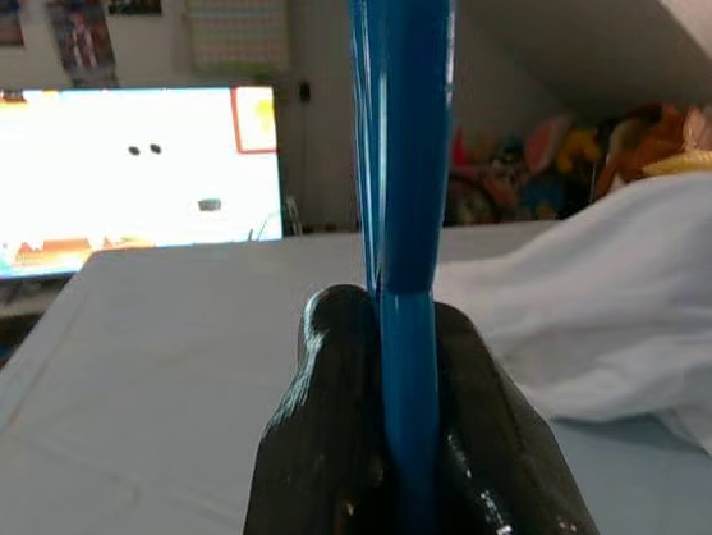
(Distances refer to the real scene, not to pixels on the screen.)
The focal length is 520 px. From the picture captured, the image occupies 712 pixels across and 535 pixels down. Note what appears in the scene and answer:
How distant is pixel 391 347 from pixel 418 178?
20 millimetres

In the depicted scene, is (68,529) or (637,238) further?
(637,238)

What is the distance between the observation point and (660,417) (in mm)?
312

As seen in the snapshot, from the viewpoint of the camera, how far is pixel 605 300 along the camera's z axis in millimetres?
316

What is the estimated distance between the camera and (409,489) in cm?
6.1

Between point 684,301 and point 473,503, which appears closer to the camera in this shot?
point 473,503

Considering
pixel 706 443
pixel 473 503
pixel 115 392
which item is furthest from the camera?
pixel 115 392

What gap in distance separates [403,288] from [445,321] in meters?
0.02

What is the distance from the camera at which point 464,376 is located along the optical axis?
6.8 cm

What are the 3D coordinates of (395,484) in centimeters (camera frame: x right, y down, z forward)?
(0.5, 2.6, 6.1)

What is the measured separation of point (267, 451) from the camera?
6.3cm

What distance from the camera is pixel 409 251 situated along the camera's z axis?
0.06 metres

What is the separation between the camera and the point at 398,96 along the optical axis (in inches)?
2.30

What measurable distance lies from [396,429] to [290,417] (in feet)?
0.04

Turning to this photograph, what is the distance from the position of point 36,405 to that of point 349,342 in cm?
34.2

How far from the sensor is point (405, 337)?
0.06 metres

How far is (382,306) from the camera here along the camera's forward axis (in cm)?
6.4

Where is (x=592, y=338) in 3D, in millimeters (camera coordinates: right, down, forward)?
(149, 45, 325)

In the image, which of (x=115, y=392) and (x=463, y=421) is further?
(x=115, y=392)

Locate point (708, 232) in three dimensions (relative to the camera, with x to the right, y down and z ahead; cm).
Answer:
(19.9, -2.0, 29.2)

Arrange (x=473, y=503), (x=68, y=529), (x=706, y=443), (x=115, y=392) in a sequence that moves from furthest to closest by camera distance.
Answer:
(x=115, y=392) > (x=706, y=443) > (x=68, y=529) > (x=473, y=503)

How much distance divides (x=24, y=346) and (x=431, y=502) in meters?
0.46
